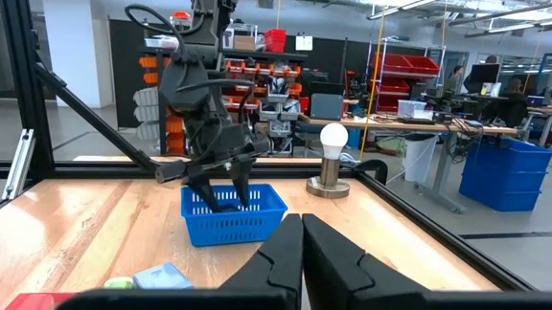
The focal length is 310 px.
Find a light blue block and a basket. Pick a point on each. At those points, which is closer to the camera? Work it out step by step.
Light blue block: at (163, 276), depth ≈ 34.0 cm
Basket: at (247, 225), depth ≈ 45.5 cm
Comparison: 34.0 < 45.5
Closer: light blue block
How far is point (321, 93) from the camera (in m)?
2.279
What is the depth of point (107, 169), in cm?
69.3
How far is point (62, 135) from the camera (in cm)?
340.4
